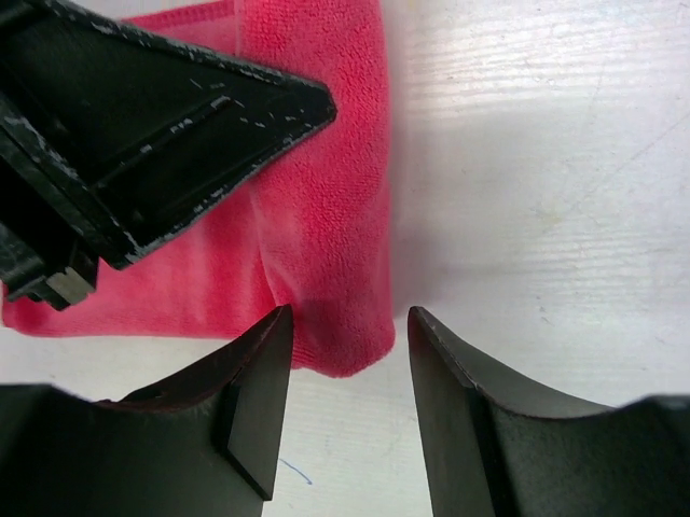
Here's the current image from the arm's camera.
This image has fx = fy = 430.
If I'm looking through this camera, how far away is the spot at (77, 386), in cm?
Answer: ~28.4 centimetres.
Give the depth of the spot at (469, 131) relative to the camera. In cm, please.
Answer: ~16.9 centimetres.
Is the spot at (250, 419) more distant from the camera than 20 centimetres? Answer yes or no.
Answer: No.
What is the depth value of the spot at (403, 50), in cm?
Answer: ~16.6 centimetres.
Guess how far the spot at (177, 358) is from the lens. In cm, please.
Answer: ~25.0 centimetres.
